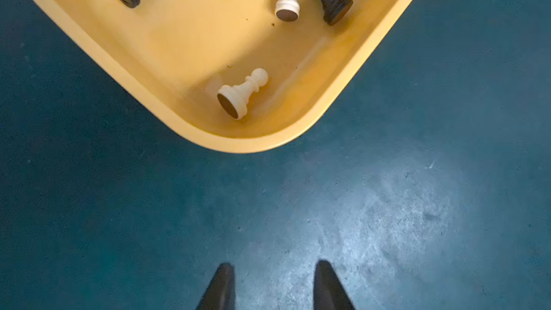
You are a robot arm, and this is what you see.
To get my fingers lined up with the shallow yellow-orange plastic storage box located at (205, 31), which way and how far do I move sideways (metres)?
=> left by 0.043 metres
The white pawn located at (232, 94) sits on which side of the fingers, left or right?
=> left
how far ahead along the gripper direction is the white pawn located at (232, 94)
Report lengths in metres.
=> 0.099 metres
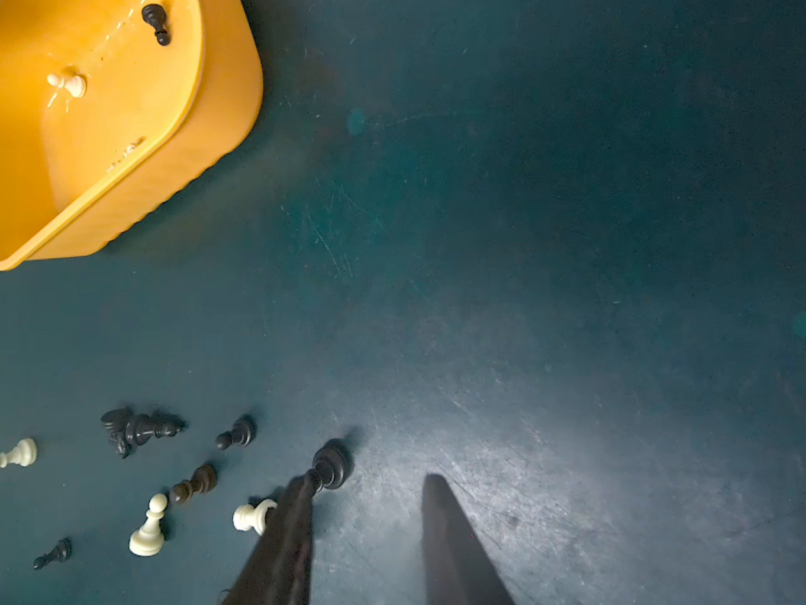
To get my fingers lined up with the dark pawn located at (202, 484), which way and how far do I move sideways (metres)?
=> left by 0.100 metres
The toppled white pawn located at (23, 455) sits on which side of the fingers, left or right?
=> left
how far ahead along the gripper direction is the dark pawn located at (202, 484)
Report lengths in metres.
=> 0.126 metres
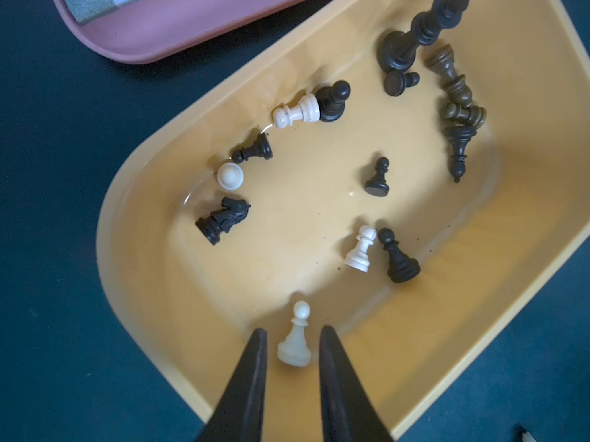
To get my fingers lined up with the white pawn located at (294, 353), which way and how far do I move sideways (metres)?
=> right by 0.001 metres
how far ahead along the gripper direction is the white pawn located at (294, 353)
Report lengths in metres.
=> 0.041 metres
